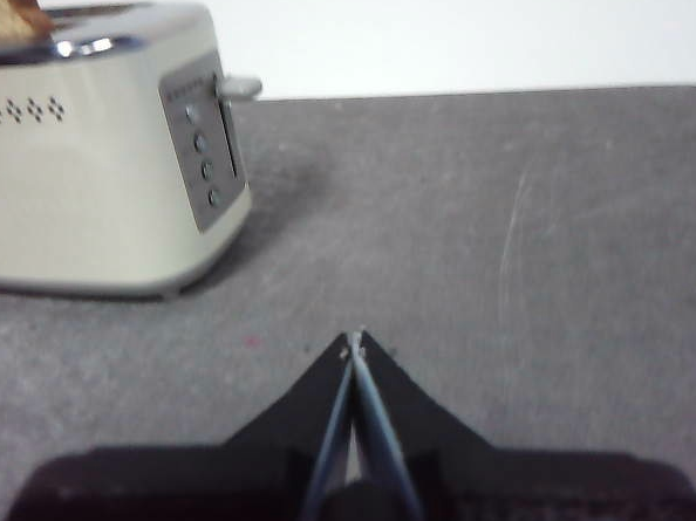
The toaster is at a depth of 32.3 centimetres.
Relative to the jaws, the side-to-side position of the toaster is 14.8 centimetres left.
